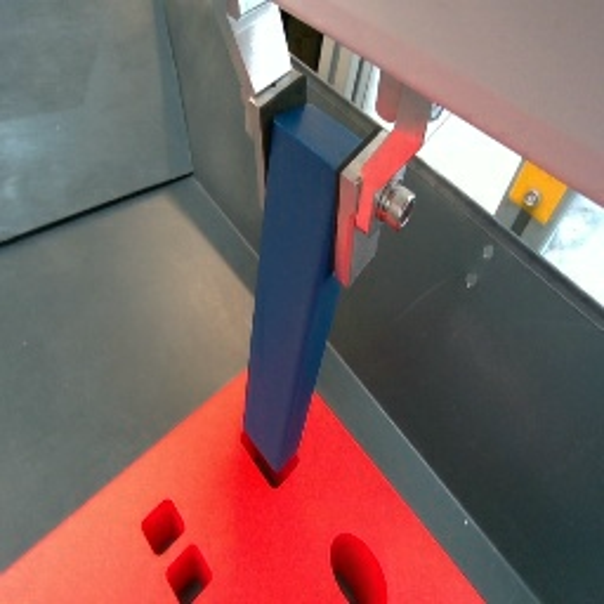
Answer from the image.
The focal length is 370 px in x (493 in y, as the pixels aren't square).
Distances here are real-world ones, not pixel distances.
Straight-line distance, the point at <553, 326> to the point at <402, 475>: 5.4 inches.
The z-distance from the camera to the point at <560, 555> is 10.0 inches.
Of the pair the point at <362, 222> and the point at <402, 475>, the one farther out is the point at <402, 475>.
The point at <230, 425> is at a depth of 9.4 inches.
The image puts the point at <553, 326> at a depth of 9.4 inches.
The scene depth at the point at <222, 258> is 15.5 inches.
